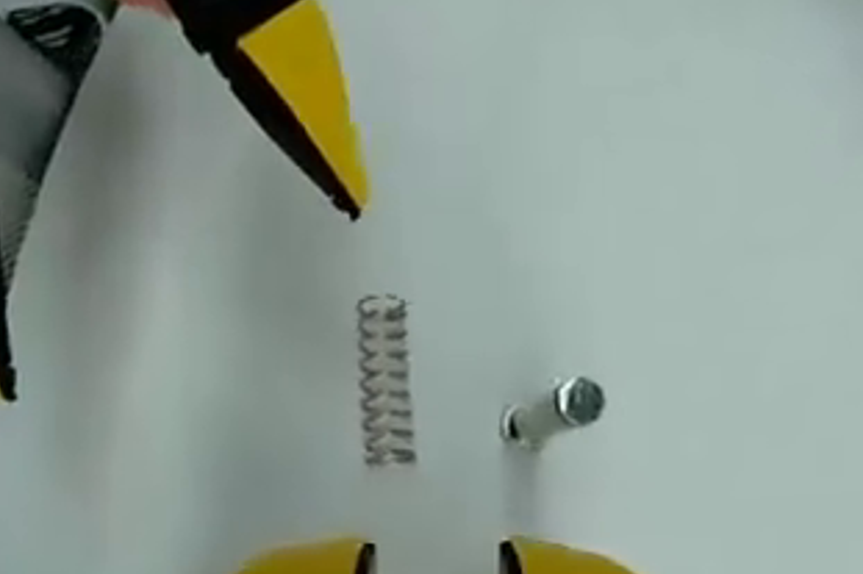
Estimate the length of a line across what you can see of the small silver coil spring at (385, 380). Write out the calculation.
Real span: about 5.5 cm
Opposite edges: (380, 294), (390, 463)
Span in the image = sqrt((390 - 380)^2 + (463 - 294)^2) = 169 px
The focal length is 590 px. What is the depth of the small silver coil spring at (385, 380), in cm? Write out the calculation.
Depth = focal length * real span / span in the image = 590 * 5.5 / 169 = 19.2 cm
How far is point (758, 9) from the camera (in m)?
0.267
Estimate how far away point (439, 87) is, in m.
0.228
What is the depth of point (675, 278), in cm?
20.4
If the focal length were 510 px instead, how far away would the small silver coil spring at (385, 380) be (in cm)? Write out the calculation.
Depth = focal length * real span / span in the image = 510 * 5.5 / 169 = 16.6 cm
